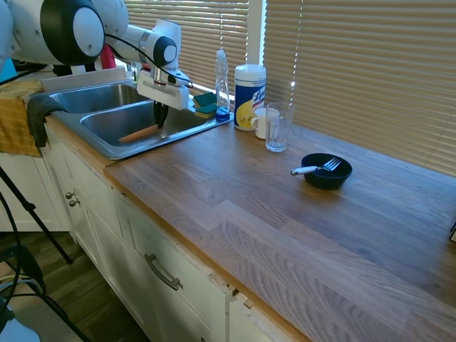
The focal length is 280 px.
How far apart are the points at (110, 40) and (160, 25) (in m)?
0.27
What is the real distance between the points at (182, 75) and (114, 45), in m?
0.22
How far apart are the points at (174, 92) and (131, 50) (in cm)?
18.0
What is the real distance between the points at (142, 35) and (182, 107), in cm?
24.0
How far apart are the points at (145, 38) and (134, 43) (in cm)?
3.6
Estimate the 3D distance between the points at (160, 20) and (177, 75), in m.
0.16
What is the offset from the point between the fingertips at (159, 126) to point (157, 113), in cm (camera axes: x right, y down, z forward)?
0.3, -4.0, -3.2
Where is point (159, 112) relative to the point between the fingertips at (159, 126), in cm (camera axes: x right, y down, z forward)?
1.2, -4.4, -3.9
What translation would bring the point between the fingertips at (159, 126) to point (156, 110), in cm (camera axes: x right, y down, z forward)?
-0.2, -5.2, -3.4
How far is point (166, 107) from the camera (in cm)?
97.8
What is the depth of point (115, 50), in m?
0.81
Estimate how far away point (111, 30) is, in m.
0.57
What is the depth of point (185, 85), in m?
0.92
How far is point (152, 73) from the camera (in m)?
0.90
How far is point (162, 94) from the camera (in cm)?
94.1
